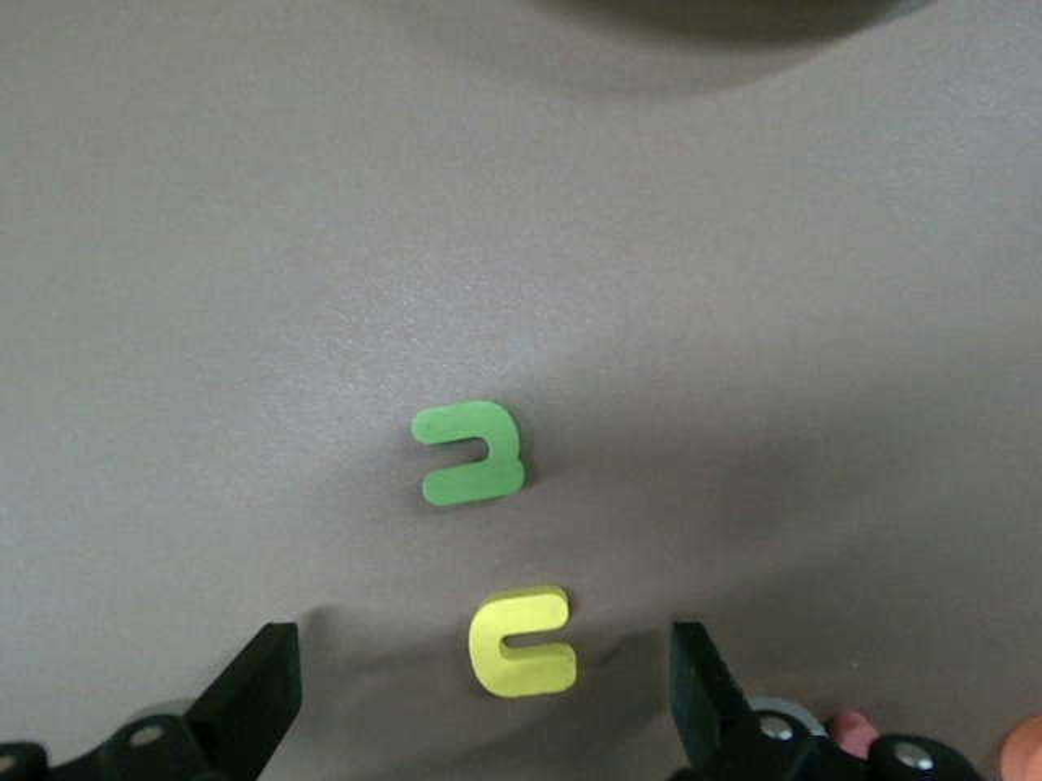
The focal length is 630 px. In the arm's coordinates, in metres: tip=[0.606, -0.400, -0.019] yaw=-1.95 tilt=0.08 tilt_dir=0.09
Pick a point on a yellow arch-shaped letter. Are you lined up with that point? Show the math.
Yellow arch-shaped letter: pixel (508, 671)
Going straight down, the gripper lands at: (486, 636)
Offset right in the image ≈ 0.006 m
Offset up in the image ≈ -0.003 m
Image right, in the arm's axes = (cos(yaw), sin(yaw)) = (cos(-1.95), sin(-1.95)) = (-0.370, -0.929)
Image up, in the arm's axes = (-sin(yaw), cos(yaw)) = (0.929, -0.370)
Move = offset right × image right + offset up × image up = 0.006 × (-0.370, -0.929) + (-0.003) × (0.929, -0.370) = (-0.005, -0.004) m
Goal = tip + move = (0.606, -0.400) + (-0.005, -0.004) = (0.601, -0.404) m
Length of the move = √((-0.005)² + (-0.004)²) = 0.006 m
Lined up (within 0.02 m)? 0.006 < 0.02, so yes
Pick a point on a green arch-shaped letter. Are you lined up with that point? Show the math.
Green arch-shaped letter: pixel (490, 479)
Going straight down, the gripper lands at: (486, 636)
Offset right in the image ≈ 0.003 m
Offset up in the image ≈ 0.043 m
Image right, in the arm's axes = (cos(yaw), sin(yaw)) = (cos(-1.95), sin(-1.95)) = (-0.370, -0.929)
Image up, in the arm's axes = (-sin(yaw), cos(yaw)) = (0.929, -0.370)
Move = offset right × image right + offset up × image up = 0.003 × (-0.370, -0.929) + 0.043 × (0.929, -0.370) = (0.039, -0.019) m
Goal = tip + move = (0.606, -0.400) + (0.039, -0.019) = (0.645, -0.419) m
Length of the move = √(0.039² + (-0.019)²) = 0.043 m
Lined up (within 0.02 m)? 0.043 ≥ 0.02, so no
